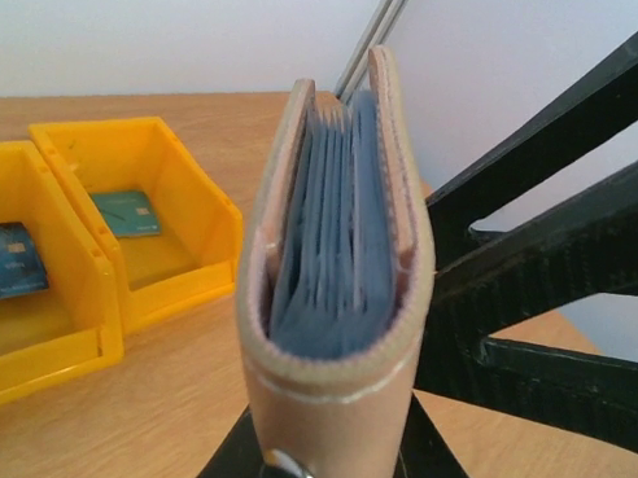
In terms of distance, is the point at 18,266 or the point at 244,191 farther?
the point at 244,191

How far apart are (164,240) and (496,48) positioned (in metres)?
0.551

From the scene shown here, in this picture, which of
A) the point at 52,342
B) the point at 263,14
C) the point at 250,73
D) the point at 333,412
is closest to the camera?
the point at 333,412

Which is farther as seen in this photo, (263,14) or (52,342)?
(263,14)

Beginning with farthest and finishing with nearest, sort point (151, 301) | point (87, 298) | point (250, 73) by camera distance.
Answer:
point (250, 73), point (151, 301), point (87, 298)

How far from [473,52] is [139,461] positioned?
0.691m

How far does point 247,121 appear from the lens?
70.7cm

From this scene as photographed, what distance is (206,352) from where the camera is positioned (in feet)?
1.382

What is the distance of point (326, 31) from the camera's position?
0.785m

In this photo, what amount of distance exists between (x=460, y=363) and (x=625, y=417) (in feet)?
0.081

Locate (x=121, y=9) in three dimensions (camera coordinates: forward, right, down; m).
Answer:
(0.545, -0.214, -0.249)

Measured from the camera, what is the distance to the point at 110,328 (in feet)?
1.134

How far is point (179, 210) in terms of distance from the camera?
480 millimetres

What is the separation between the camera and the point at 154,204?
1.657ft

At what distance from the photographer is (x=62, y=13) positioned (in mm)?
510

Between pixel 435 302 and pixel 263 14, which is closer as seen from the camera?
pixel 435 302

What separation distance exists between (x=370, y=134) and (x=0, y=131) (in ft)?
1.751

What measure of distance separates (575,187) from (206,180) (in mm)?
515

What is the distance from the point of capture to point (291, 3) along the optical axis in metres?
0.694

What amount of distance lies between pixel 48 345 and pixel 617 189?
1.107 feet

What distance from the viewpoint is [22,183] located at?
0.392 m

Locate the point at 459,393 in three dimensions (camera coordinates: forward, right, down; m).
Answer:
(0.085, 0.024, 0.026)

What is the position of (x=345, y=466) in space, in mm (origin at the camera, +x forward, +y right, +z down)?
(52, 3, 23)
